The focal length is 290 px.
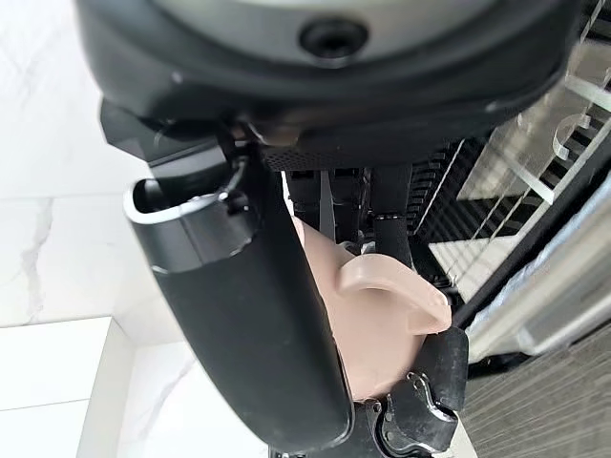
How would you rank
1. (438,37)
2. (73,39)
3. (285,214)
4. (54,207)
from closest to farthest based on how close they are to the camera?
(438,37)
(285,214)
(73,39)
(54,207)

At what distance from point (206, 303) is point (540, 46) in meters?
0.087

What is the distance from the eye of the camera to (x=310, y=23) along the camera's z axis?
4.6 centimetres

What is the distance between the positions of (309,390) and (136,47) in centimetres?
9.4

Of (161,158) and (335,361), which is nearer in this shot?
(161,158)

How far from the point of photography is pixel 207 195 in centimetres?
6.6

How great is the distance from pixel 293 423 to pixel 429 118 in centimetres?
9.5

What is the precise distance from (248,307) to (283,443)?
56 mm

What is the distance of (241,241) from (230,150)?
21mm

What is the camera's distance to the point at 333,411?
97mm

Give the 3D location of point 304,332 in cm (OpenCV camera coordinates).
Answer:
(0.0, 2.8, 8.4)

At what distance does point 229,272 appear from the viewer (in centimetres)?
7.1

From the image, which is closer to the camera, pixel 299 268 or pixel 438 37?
pixel 438 37

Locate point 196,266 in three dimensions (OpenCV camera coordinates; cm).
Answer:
(-2.6, 0.7, 6.9)

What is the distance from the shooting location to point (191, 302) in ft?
0.244

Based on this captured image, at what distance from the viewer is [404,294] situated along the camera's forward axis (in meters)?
0.106

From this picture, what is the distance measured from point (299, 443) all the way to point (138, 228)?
87 mm

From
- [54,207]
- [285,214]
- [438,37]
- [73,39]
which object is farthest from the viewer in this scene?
[54,207]

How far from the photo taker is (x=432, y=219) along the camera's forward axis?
633 millimetres

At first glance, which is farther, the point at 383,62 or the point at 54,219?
the point at 54,219

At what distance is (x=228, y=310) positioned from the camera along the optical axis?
0.075 meters

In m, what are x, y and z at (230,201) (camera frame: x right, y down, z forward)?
(-0.017, -0.008, 0.065)

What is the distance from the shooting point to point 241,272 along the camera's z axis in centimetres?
7.1
